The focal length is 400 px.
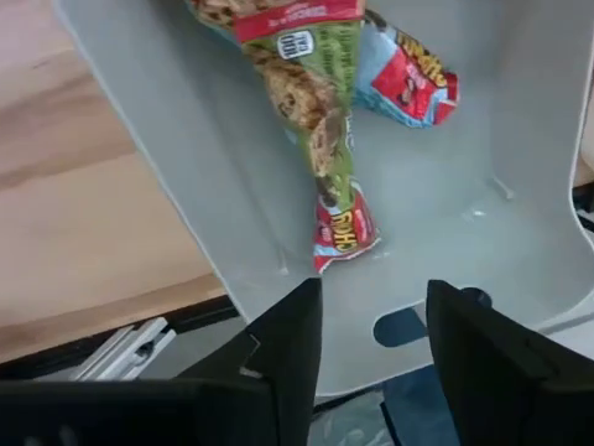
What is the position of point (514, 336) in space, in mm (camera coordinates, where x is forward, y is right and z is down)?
(68, 39, 20)

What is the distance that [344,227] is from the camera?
180 millimetres

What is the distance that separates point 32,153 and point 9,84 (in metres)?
0.029

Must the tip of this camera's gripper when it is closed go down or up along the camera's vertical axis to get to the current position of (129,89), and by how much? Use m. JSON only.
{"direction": "up", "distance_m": 0.052}

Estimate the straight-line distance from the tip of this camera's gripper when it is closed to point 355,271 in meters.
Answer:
0.095

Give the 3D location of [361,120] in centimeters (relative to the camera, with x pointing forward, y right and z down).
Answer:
(18.1, 3.0, -4.6)

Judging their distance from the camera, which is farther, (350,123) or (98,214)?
(98,214)

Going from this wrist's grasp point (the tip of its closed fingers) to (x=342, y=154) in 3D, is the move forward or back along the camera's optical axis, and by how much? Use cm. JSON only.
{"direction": "forward", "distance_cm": 5.2}

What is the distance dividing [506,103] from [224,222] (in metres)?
0.138

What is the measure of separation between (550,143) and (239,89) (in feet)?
0.421

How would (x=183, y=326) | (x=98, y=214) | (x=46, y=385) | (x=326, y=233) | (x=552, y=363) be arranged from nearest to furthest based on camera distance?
(x=46, y=385) < (x=552, y=363) < (x=326, y=233) < (x=98, y=214) < (x=183, y=326)

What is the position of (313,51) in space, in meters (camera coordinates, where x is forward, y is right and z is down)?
(0.132, 0.006, -0.056)

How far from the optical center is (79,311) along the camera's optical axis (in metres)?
0.243

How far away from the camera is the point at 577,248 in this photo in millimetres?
160

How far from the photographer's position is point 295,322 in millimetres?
78

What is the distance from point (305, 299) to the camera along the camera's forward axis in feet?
0.297

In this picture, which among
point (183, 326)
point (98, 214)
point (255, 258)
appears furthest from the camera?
point (183, 326)

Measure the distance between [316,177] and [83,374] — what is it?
0.170 meters

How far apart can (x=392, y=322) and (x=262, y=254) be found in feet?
0.228

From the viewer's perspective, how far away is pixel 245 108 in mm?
163

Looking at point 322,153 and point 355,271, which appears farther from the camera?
point 355,271

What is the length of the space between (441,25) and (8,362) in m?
0.302

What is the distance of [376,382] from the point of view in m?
0.169

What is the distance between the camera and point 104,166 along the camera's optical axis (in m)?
0.190

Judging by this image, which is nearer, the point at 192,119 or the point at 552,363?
the point at 552,363

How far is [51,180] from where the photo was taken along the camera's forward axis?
19.2 centimetres

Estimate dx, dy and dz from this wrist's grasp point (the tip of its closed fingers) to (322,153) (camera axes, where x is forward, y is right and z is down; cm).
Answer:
(4.6, -1.2, -4.7)
